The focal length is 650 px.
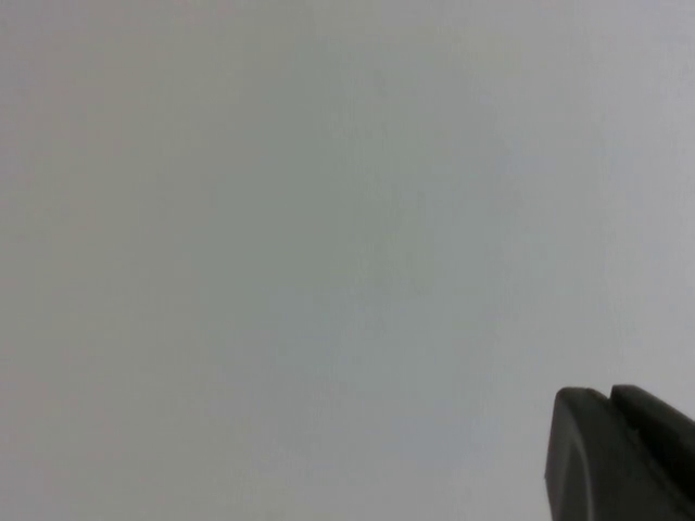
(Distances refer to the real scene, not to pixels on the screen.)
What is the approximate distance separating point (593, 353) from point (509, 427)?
0.291 ft

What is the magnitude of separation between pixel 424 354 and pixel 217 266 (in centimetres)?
17.9

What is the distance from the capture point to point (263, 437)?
1.754 feet

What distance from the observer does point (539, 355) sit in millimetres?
524

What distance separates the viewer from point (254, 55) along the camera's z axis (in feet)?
1.633

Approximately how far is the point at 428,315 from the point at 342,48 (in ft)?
0.707

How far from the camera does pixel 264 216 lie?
51.7 cm

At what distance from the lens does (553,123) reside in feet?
1.644

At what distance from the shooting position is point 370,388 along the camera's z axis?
528mm

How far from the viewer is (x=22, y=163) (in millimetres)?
522

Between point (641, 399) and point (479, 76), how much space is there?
429mm

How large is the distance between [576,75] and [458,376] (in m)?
0.248

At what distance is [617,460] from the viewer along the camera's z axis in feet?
0.278

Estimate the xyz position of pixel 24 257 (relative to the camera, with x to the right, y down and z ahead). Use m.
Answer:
(-0.259, -0.009, 0.538)

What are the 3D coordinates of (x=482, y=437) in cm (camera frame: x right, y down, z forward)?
(11.2, 13.6, 52.9)

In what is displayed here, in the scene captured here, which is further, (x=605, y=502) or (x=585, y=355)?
(x=585, y=355)

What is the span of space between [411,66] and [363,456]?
30.9 centimetres

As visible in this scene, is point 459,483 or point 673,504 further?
point 459,483

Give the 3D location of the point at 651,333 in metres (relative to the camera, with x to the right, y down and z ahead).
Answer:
(0.243, 0.052, 0.523)

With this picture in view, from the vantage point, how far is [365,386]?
1.730 feet

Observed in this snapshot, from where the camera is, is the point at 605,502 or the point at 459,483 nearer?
the point at 605,502
